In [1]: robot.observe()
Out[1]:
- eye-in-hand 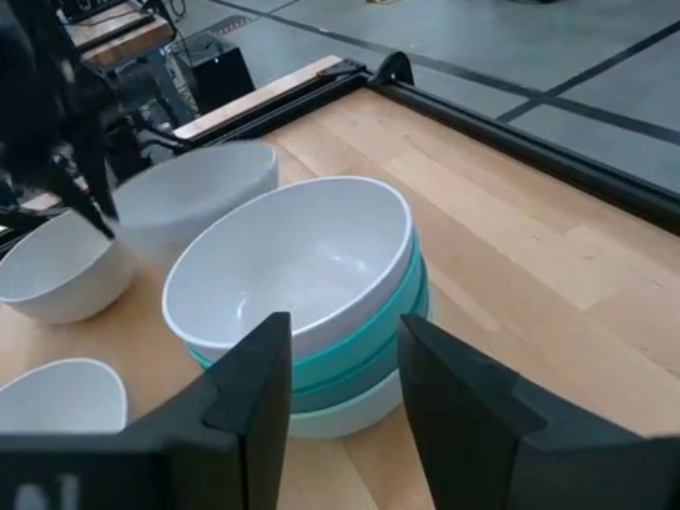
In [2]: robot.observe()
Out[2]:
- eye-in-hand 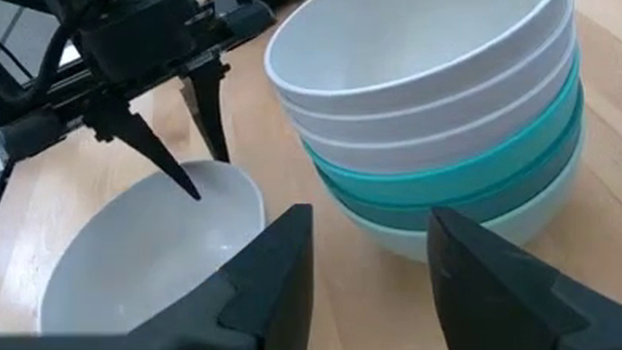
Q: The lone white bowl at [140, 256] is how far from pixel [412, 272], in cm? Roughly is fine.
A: 19
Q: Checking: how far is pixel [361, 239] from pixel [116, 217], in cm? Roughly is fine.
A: 17
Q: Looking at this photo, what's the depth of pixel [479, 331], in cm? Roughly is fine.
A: 8
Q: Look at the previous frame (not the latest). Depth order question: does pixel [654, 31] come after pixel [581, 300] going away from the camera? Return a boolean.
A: True
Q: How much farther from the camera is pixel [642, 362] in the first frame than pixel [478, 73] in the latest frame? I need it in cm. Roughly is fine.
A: 12
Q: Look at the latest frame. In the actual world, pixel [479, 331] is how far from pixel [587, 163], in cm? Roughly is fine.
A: 30
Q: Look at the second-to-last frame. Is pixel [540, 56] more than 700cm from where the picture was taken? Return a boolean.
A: False
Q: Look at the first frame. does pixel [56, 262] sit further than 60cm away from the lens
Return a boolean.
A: False
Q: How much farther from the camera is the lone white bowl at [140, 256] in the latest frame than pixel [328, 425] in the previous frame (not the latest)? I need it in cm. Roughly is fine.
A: 12
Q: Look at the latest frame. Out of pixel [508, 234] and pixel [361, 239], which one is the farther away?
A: pixel [361, 239]
